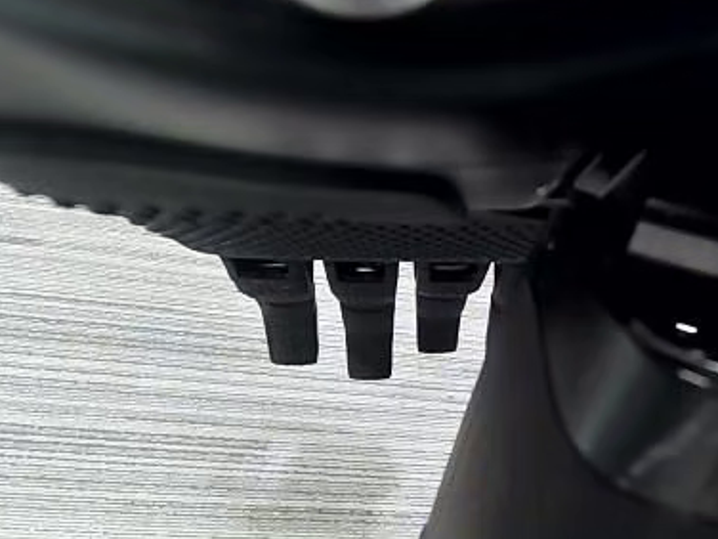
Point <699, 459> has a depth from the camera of 5.0 cm.
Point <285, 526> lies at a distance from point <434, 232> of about 57.8 cm.
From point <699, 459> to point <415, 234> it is 4.0 cm.
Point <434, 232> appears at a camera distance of 7.0 cm.
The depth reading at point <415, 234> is 7.1 cm.
